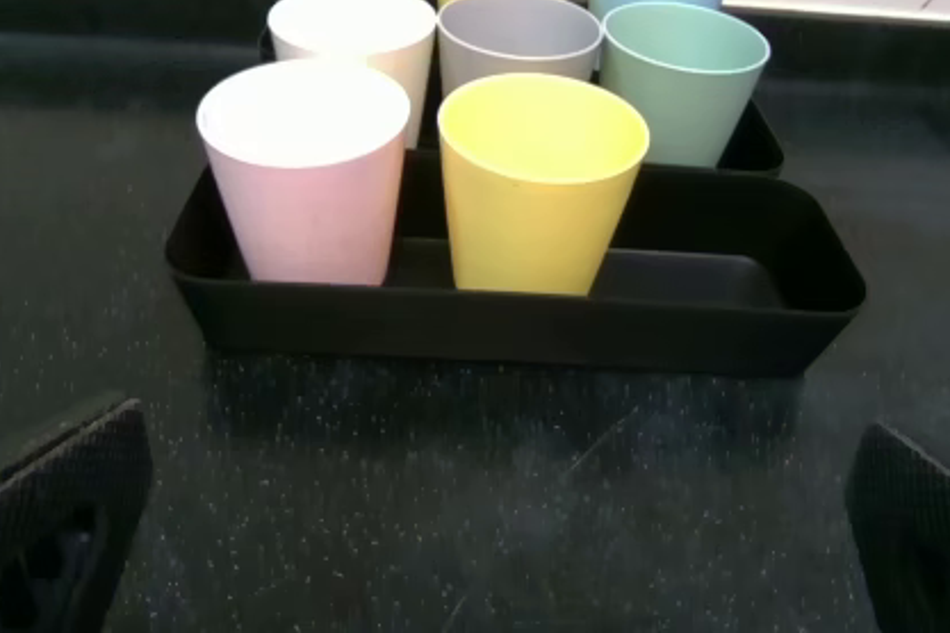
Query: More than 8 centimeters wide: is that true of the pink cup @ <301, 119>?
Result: no
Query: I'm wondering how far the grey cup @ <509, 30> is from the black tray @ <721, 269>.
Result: about 15.4 centimeters
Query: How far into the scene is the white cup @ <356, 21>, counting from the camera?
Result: about 34.7 centimeters
